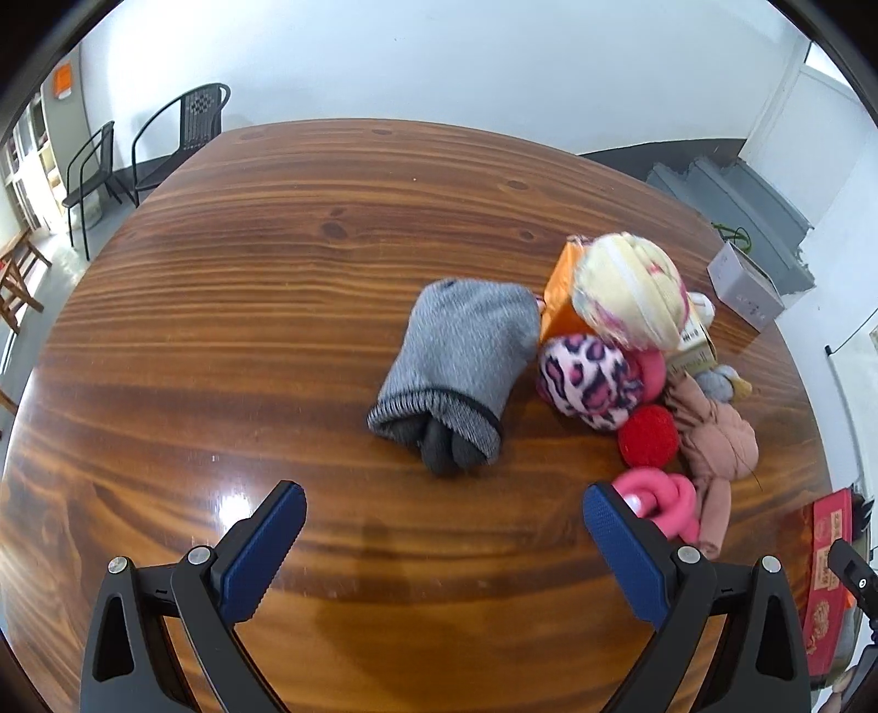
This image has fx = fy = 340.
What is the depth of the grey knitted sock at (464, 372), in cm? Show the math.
Physical span ~ 5.8 cm
Edges: (402, 346), (509, 391)
Span in pixels = sqrt((509 - 402)**2 + (391 - 346)**2) = 116 px
Depth = focal length * physical span / span in pixels = 340 * 5.8 / 116 = 17.0 cm
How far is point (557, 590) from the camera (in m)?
0.15
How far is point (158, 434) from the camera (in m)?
0.15
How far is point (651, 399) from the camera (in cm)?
17.3
